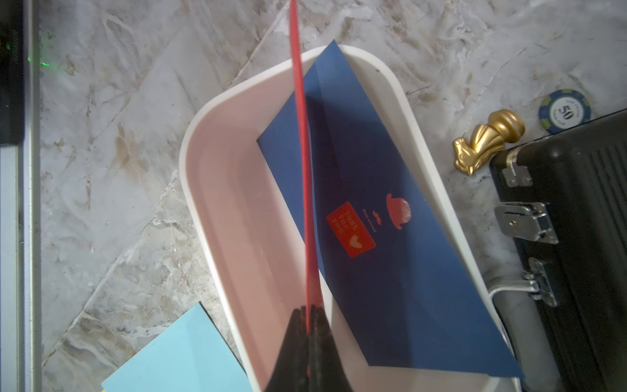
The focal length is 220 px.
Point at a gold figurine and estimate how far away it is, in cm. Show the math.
Location: (485, 143)
Edge pixels: (476, 126), (495, 153)
Size in the image = sqrt((495 - 476)^2 + (153 - 126)^2) = 33 px
Real size ≈ 2.7 cm
Distance from the camera = focal length * real size / size in the image = 220 * 2.7 / 33 = 18.0 cm
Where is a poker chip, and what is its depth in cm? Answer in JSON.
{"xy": [565, 110], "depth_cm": 19.4}
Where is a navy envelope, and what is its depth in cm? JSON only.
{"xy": [373, 254], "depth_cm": 15.8}
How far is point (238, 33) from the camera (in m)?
0.225
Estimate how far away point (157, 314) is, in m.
0.225
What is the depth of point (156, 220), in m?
0.227
